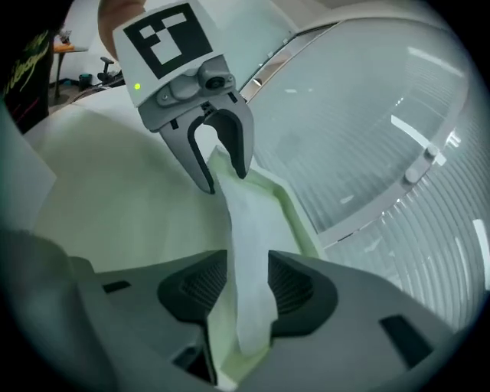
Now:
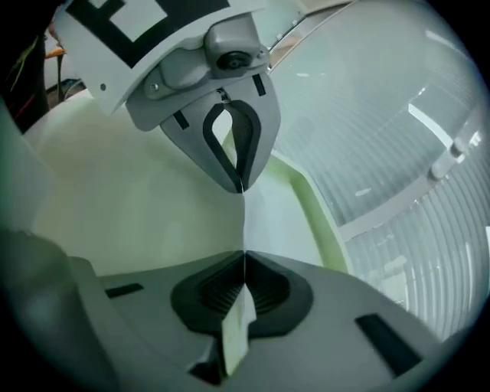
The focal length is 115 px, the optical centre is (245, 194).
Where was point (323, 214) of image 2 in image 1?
[302, 222]
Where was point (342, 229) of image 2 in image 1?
[321, 236]
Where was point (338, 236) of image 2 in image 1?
[317, 242]
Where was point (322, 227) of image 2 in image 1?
[301, 234]
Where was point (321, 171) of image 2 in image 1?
[303, 182]
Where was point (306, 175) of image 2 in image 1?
[286, 187]
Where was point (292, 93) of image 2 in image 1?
[279, 108]
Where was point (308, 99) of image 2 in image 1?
[294, 114]
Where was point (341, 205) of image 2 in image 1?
[321, 213]
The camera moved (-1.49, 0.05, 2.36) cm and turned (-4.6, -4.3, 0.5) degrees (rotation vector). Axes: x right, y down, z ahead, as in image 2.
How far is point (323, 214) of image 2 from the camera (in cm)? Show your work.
Same point in image 1: (302, 222)
Lens distortion: too large to triangulate
Depth ≈ 20.3 cm
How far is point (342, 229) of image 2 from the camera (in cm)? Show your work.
Same point in image 1: (321, 236)
Lens distortion: too large to triangulate
Depth ≈ 21.3 cm
